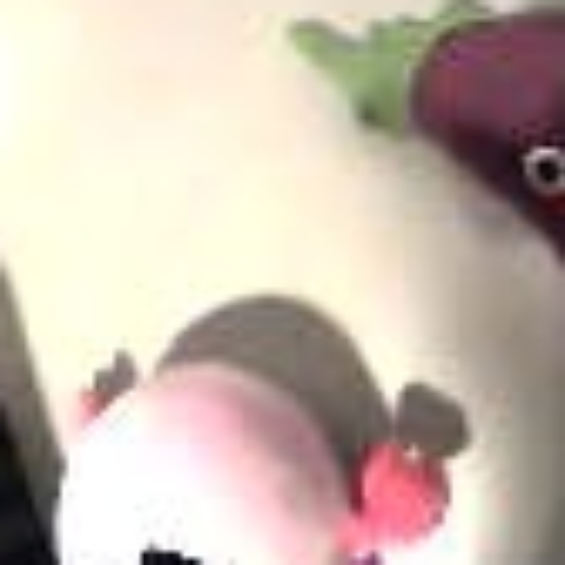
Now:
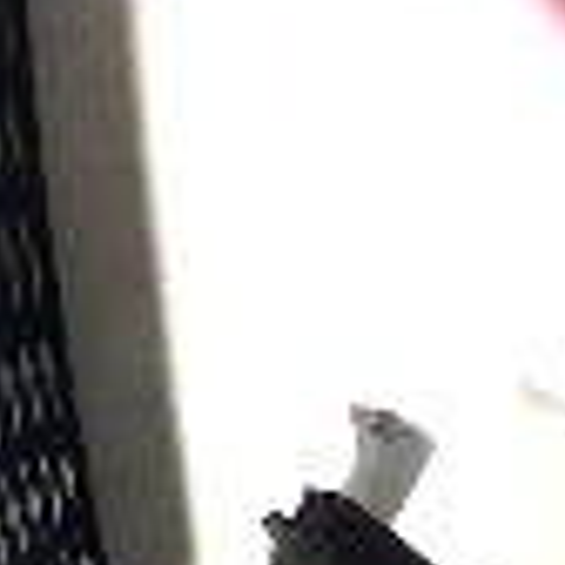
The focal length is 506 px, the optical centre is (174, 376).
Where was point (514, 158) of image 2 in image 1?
[219, 517]
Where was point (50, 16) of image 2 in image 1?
[22, 449]
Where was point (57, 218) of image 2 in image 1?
[49, 549]
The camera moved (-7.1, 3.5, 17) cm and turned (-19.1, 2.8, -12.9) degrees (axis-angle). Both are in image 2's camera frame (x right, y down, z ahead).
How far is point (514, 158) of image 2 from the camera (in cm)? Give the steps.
Match in image 1: (219, 517)
Lens distortion: too large to triangulate
Depth ≈ 9.2 cm
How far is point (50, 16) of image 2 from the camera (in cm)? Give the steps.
Match in image 1: (22, 449)
Lens distortion: too large to triangulate
Depth ≈ 14.3 cm
